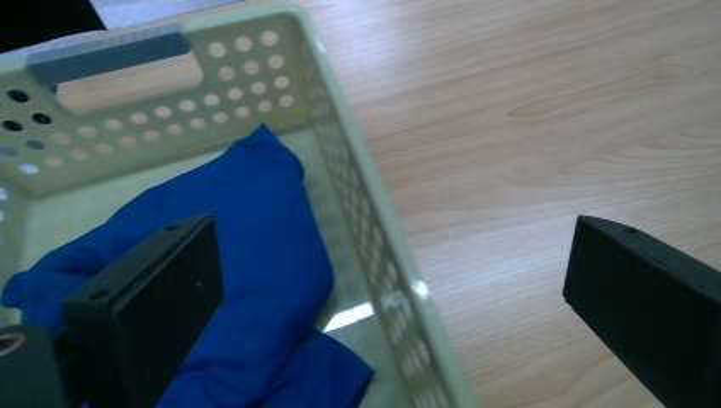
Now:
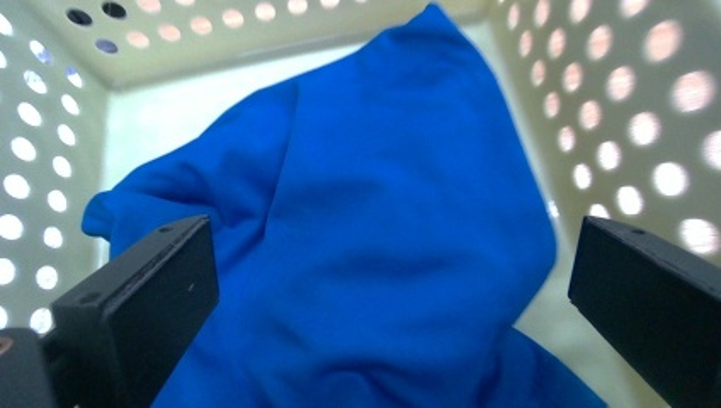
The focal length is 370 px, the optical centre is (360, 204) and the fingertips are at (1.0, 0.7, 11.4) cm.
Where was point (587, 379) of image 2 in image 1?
[370, 362]
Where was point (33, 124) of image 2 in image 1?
out of view
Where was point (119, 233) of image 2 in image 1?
[30, 303]
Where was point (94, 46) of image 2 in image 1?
[19, 169]
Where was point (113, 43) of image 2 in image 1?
[34, 165]
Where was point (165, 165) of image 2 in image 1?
[71, 250]
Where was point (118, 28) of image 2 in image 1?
[39, 154]
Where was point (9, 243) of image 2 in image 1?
out of view
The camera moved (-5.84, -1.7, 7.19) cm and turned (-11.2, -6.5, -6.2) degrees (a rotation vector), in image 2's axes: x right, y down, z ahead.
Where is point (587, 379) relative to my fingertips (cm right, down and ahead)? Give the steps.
In image 1: (370, 362)
Lens distortion: small
With the camera's turn undone = (370, 362) rotated by (11.2, 6.5, 6.2) degrees = (398, 285)
Disparity in x = 398 - 587 = -189 px
Pixels from centre = 398 - 360 = 38 px
Depth = (focal length * move right - pixels from centre * move ahead) / disparity = (370 * (-5.84) - 38 * 7.19) / (-189) = (-2160.8 - 273.22) / (-189) = -2434.02 / (-189) = 12.9 cm
Right of the camera = (x - centre x) * depth / focal length = (587 - 360) * 12.9 / 370 = 7.9 cm
Down from the camera = (y - centre y) * depth / focal length = (379 - 204) * 12.9 / 370 = 6.1 cm
Offset = (right, down, depth) - fingertips = (7.9, 6.1, 12.9) - (1.0, 0.7, 11.4) = (6.9, 5.4, 1.5) cm
Would the fingertips close on that exact spot? no
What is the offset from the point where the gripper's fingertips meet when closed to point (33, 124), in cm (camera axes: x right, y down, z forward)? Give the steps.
In image 1: out of view, so can't triangulate
Depth: about 14.1 cm
Right of the camera = (x - centre x) * depth / focal length = (33 - 360) * 14.1 / 370 = -12.5 cm
Down from the camera = (y - centre y) * depth / focal length = (124 - 204) * 14.1 / 370 = -3.0 cm
Offset = (right, down, depth) - fingertips = (-12.5, -3.0, 14.1) - (1.0, 0.7, 11.4) = (-13.5, -3.7, 2.7) cm
Would the fingertips close on that exact spot? no
